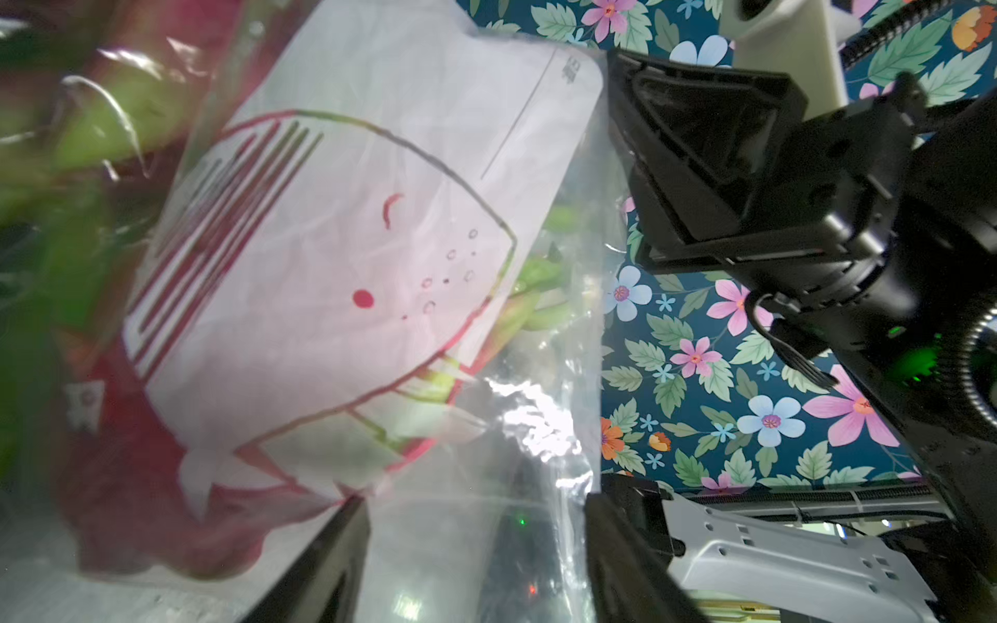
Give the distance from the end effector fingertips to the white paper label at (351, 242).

The gap is 3 in.

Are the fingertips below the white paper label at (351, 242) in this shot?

Yes.

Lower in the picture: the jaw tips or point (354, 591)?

In the picture, point (354, 591) appears lower than the jaw tips.

